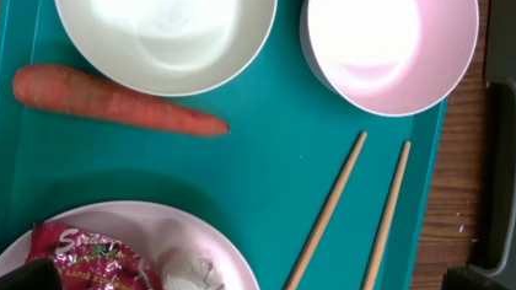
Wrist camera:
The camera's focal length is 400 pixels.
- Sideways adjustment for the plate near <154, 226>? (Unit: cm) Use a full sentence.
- The lateral move that lines the hand up with the plate is 6.3 cm left.
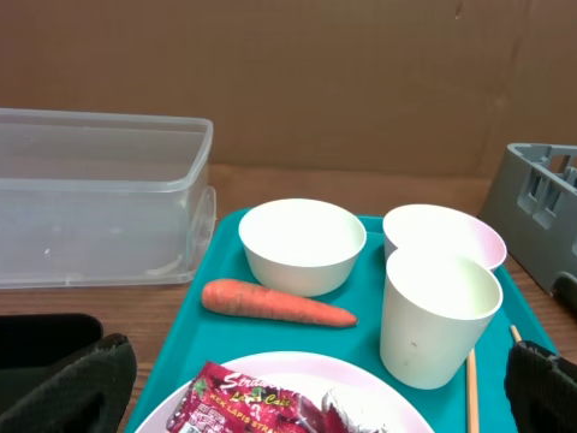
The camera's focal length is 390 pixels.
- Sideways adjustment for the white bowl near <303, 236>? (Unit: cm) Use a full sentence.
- The lateral move that lines the hand up with the white bowl near <303, 236> is 2.0 cm left.
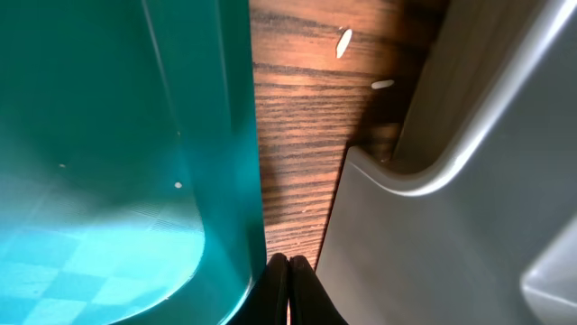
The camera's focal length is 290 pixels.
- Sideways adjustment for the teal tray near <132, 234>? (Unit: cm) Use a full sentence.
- The lateral move that lines the hand up with the teal tray is 4.4 cm left.
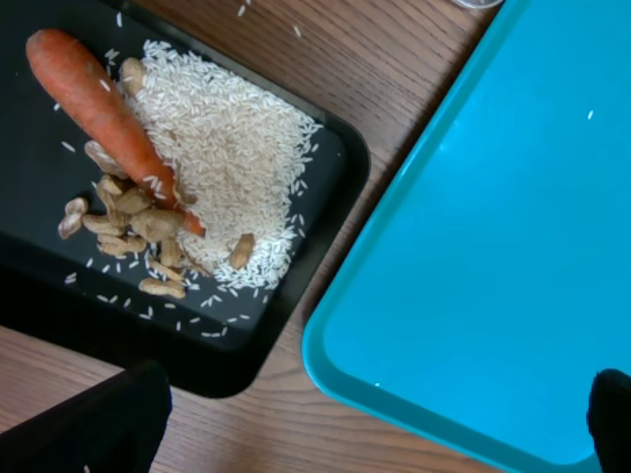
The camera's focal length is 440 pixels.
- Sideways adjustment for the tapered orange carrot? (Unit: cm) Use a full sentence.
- The lateral move that lines the hand up with the tapered orange carrot is 15.3 cm left.
